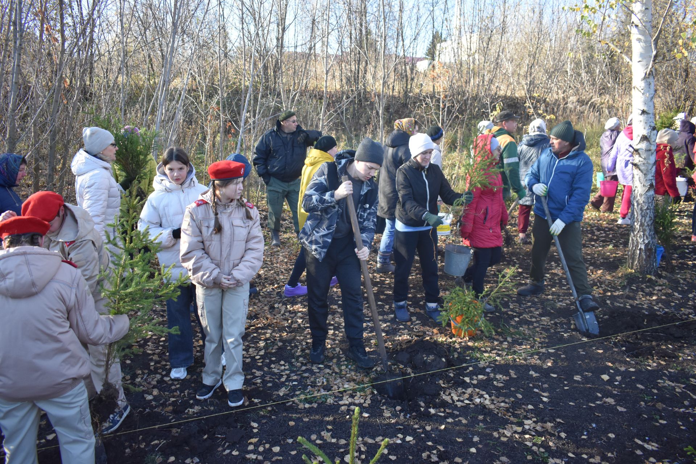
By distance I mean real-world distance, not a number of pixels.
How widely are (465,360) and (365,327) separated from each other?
1.11m

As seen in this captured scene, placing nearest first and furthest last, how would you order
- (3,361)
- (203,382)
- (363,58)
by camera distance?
(3,361)
(203,382)
(363,58)

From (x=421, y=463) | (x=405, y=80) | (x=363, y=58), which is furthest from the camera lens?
(x=405, y=80)

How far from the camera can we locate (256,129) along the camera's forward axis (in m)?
8.11

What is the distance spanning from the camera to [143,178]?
460cm

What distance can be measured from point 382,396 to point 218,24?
668 centimetres

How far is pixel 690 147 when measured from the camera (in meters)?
8.18

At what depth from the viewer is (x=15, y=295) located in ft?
7.02

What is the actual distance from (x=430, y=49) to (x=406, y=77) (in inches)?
229

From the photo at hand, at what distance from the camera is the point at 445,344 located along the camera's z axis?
431 cm

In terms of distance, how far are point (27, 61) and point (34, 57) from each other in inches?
15.9

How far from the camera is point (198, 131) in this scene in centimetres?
810

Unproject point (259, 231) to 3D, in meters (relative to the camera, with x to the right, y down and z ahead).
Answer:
(-0.69, 0.00, 3.42)

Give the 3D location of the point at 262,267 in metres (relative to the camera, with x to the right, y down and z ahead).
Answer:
(-1.18, 0.49, 6.09)

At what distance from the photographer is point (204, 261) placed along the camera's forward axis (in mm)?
3141

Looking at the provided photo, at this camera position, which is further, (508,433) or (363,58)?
(363,58)

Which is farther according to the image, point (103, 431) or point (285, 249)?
point (285, 249)

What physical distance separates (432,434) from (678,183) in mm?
8152

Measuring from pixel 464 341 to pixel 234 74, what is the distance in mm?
8295

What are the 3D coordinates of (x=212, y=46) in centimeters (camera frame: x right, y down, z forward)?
(-240, -327, 777)

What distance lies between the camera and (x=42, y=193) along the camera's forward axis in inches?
97.9

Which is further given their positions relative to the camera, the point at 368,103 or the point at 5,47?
the point at 368,103

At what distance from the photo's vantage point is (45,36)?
5512 mm
